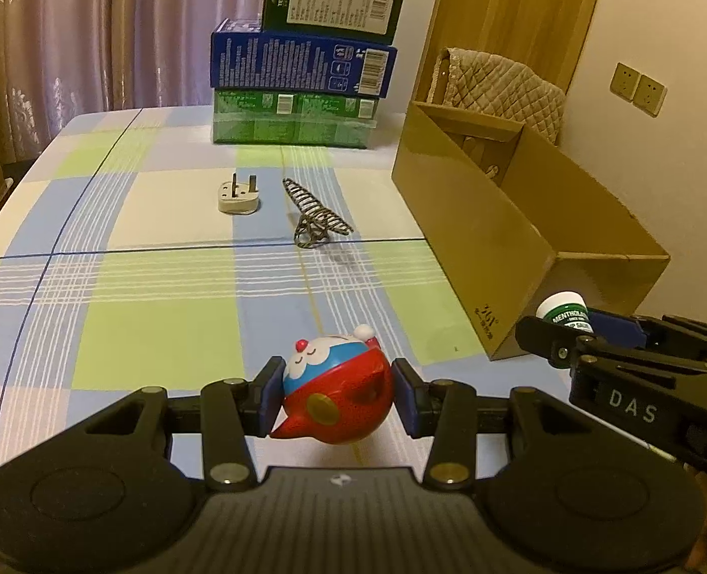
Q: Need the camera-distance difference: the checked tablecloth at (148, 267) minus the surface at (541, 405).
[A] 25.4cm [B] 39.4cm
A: A
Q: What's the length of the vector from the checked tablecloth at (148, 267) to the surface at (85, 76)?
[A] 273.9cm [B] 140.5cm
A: B
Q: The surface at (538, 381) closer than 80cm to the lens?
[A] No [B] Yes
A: B
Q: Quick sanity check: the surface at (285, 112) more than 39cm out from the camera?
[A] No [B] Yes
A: B
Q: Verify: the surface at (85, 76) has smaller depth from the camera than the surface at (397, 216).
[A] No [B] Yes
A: A
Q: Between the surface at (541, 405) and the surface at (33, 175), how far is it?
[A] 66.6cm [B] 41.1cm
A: A
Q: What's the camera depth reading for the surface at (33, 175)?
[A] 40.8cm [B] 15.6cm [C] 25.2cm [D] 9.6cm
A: A
